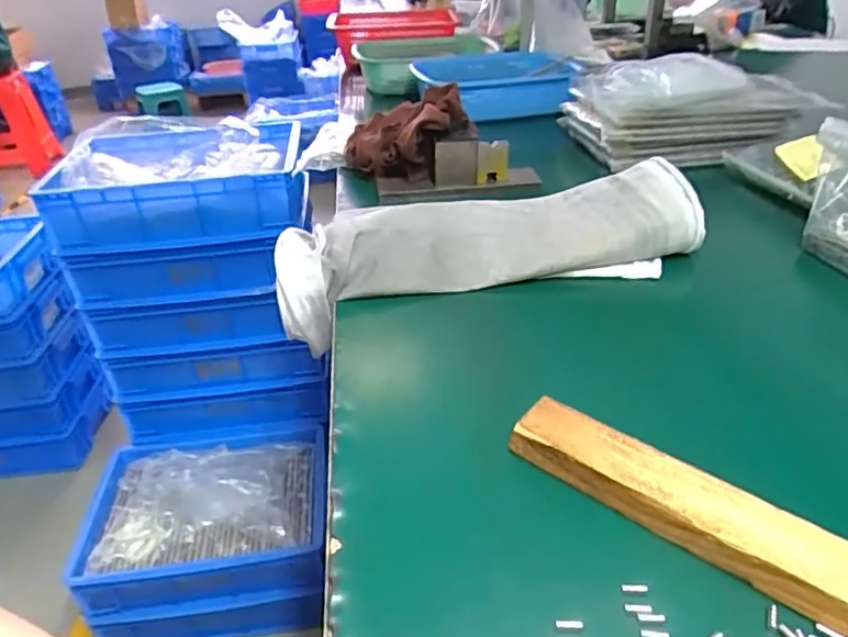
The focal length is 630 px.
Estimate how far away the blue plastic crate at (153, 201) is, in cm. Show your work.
Endpoints: (32, 198), (305, 178)
True span ≈ 47.5 cm
Span in the image = sqrt((305 - 32)^2 + (198 - 178)^2) = 274 px
Distance from the camera = focal length * true span / span in the image = 630 * 47.5 / 274 = 109.2 cm
